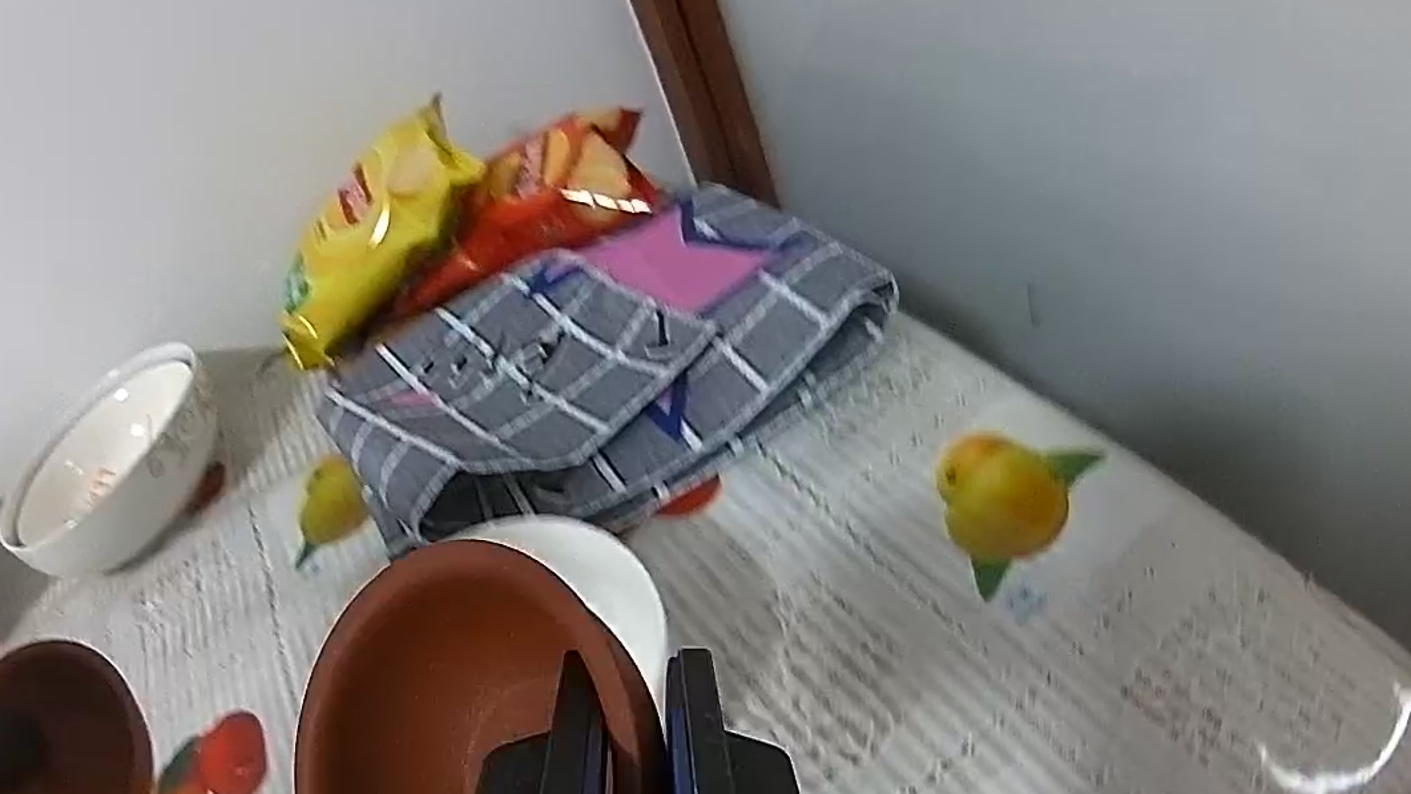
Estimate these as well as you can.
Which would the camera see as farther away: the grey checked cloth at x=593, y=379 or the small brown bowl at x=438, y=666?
The grey checked cloth
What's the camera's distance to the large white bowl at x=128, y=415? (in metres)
0.545 m
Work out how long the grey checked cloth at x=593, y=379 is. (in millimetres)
250 mm
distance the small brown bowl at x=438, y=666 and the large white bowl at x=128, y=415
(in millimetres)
548 mm
